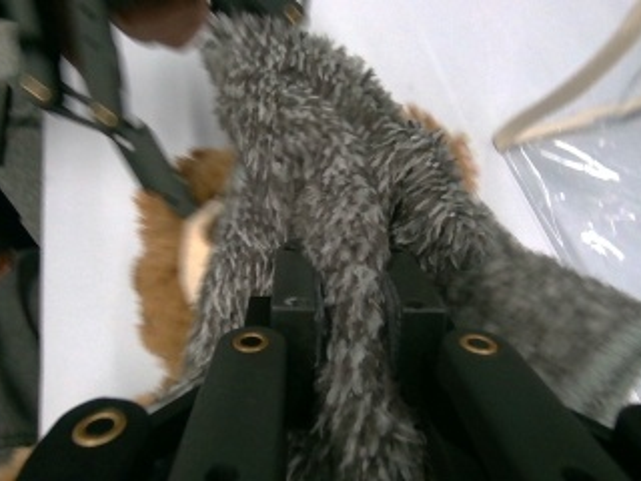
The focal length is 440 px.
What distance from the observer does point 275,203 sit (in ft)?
0.331

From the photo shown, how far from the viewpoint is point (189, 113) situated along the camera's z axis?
0.297 meters

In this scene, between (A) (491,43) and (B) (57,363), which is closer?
(B) (57,363)

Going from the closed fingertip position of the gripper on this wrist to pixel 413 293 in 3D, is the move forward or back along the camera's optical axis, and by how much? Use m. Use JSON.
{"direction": "back", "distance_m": 0.035}

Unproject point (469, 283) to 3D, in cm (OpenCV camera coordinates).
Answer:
(3.3, 1.0, 9.9)

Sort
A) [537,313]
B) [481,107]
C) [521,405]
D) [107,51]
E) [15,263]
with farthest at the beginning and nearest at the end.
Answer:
[15,263] > [481,107] > [107,51] > [537,313] > [521,405]

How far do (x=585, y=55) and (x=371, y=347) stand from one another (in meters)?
0.328

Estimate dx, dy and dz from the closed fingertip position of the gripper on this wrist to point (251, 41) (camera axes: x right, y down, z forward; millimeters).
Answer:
(-24, -69, 22)

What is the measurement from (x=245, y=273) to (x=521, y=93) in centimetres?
27.4

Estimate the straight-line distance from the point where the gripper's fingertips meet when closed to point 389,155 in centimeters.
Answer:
3.2

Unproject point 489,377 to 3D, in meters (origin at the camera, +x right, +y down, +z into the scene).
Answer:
(0.024, 0.019, 0.062)

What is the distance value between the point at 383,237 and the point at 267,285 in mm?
27

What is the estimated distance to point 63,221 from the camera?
0.855 ft

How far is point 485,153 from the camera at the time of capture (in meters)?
0.278

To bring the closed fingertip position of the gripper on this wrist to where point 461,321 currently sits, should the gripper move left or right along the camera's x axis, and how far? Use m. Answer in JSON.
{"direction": "right", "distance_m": 0.029}

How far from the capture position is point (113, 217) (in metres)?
0.261

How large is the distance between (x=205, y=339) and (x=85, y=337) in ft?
0.576

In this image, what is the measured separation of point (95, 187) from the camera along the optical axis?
0.271 metres

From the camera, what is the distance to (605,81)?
0.983ft

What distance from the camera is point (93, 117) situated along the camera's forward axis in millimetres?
145

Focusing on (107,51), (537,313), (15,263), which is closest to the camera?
(537,313)

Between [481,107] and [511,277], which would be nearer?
[511,277]

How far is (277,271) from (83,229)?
0.221 metres

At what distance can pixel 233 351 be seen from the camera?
0.066 meters

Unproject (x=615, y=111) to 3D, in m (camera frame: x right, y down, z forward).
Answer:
(0.187, -0.082, 0.286)

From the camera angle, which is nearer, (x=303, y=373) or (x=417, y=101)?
(x=303, y=373)

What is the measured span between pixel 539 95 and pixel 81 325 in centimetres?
31.9
